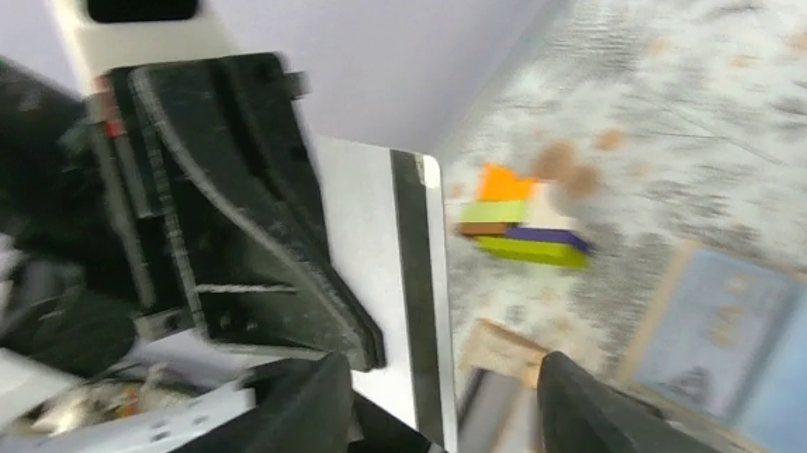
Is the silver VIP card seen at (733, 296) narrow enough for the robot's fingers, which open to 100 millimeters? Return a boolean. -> true
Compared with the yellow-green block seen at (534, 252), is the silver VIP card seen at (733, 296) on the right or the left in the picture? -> right
